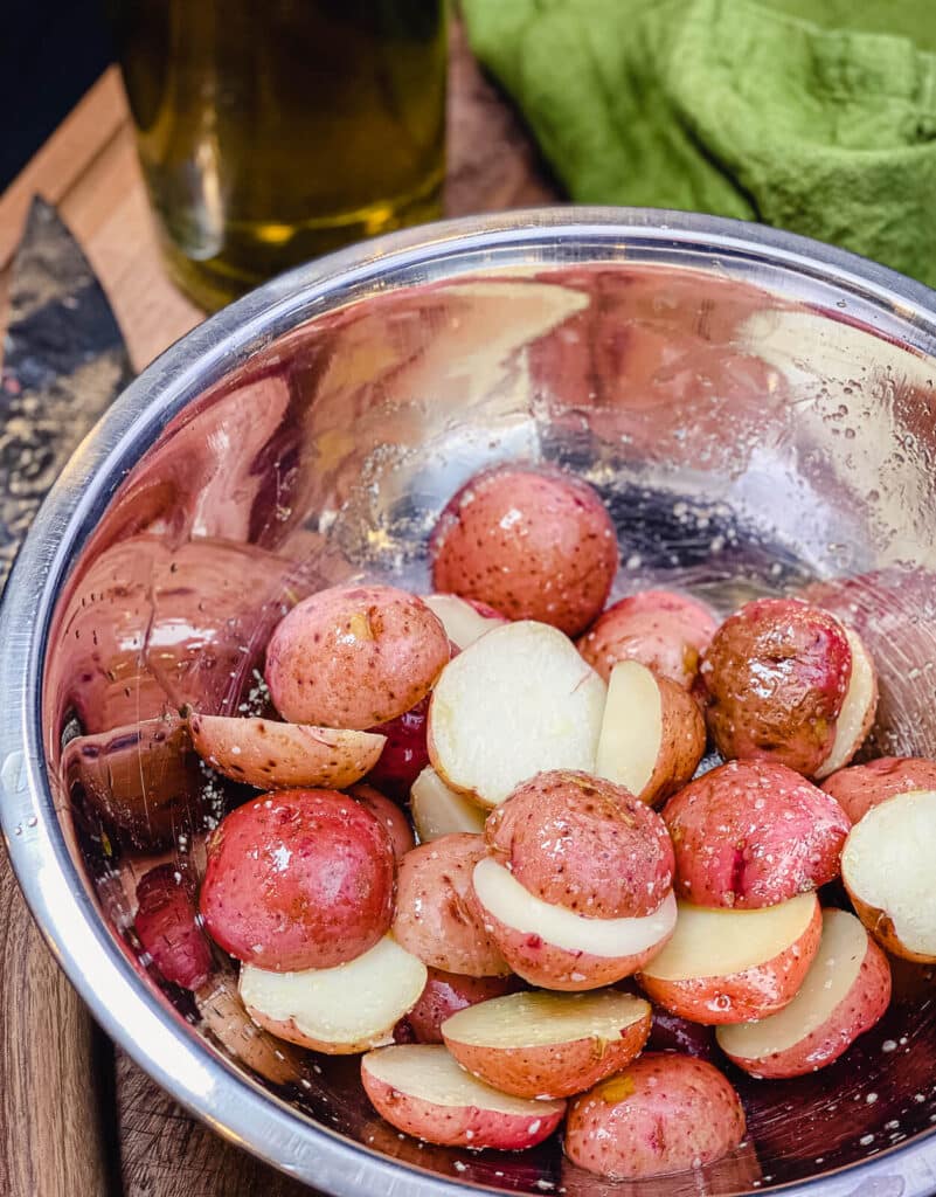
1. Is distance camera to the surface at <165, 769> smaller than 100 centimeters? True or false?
true
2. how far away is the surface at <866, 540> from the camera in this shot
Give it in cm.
approx. 56.4 centimeters
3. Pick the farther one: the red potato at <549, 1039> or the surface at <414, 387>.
the surface at <414, 387>
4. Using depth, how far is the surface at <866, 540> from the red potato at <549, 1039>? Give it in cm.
approx. 19.8 centimeters
